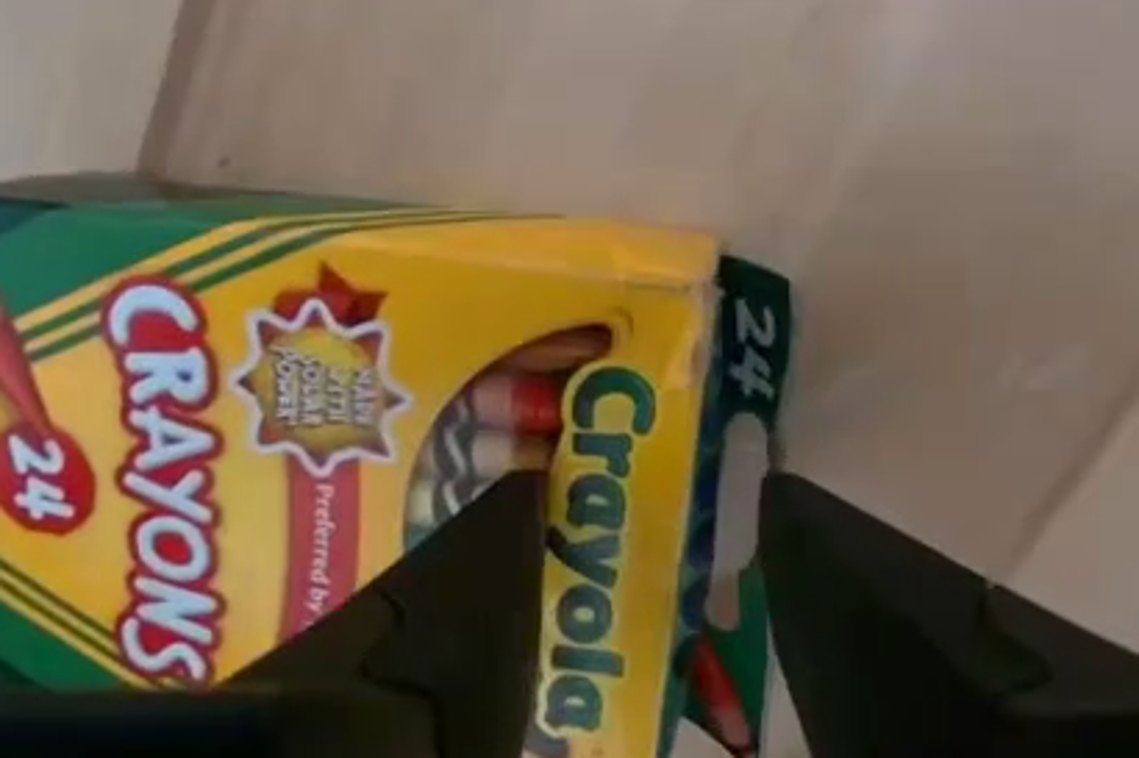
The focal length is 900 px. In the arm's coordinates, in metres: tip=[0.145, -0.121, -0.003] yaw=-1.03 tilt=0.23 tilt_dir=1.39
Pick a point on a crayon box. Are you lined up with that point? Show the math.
Crayon box: pixel (262, 367)
Spot straight below the gripper: (657, 521)
Offset right in the picture ≈ -0.044 m
Offset up in the picture ≈ 0.020 m
Picture right, in the arm's axes = (cos(yaw), sin(yaw)) = (cos(-1.03), sin(-1.03)) = (0.515, -0.857)
Picture up, in the arm's axes = (-sin(yaw), cos(yaw)) = (0.857, 0.515)
Move = offset right × picture right + offset up × picture up = -0.044 × (0.515, -0.857) + 0.020 × (0.857, 0.515) = (-0.006, 0.048) m
Goal = tip + move = (0.145, -0.121) + (-0.006, 0.048) = (0.139, -0.073) m
Length of the move = √((-0.006)² + 0.048²) = 0.048 m
Lined up (within 0.02 m)? 0.048 ≥ 0.02, so no
